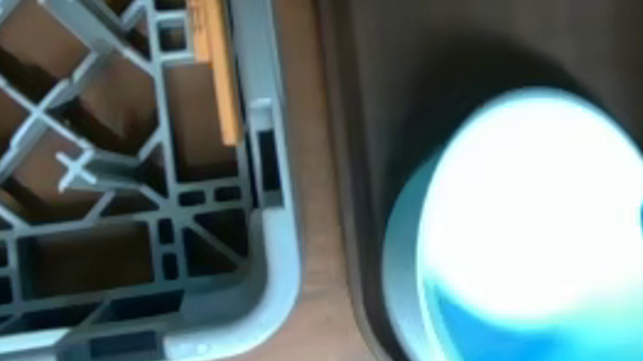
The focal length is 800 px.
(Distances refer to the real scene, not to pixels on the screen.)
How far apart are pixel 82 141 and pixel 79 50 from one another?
3.8 centimetres

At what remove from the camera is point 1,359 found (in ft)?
0.750

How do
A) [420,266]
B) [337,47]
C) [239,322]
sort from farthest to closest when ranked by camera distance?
[337,47] > [420,266] > [239,322]

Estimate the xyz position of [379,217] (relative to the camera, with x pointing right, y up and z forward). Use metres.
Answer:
(0.024, -0.015, 0.328)

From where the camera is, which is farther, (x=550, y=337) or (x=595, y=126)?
(x=550, y=337)

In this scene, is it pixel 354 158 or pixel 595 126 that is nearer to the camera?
pixel 595 126

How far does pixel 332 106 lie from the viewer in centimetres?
32.5

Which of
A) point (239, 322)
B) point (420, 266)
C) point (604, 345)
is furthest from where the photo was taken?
point (604, 345)

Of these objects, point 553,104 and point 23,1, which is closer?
point 553,104

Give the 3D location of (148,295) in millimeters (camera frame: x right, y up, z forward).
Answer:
(-63, -43, 308)

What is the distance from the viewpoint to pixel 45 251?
314mm

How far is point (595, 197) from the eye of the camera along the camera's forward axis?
0.312 m

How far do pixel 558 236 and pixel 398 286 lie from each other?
2.95 inches

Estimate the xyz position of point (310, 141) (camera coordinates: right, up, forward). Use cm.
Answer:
(-0.4, 1.6, 32.8)

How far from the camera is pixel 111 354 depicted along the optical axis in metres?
0.239

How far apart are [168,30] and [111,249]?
0.087 metres

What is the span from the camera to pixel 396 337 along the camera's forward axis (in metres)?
0.323

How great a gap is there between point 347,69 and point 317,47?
15 mm

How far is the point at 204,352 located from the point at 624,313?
0.171 m

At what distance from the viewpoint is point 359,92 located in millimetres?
329

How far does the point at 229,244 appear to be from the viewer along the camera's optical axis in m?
0.314

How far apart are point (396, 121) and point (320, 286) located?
0.074 meters

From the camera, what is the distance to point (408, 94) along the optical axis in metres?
0.330
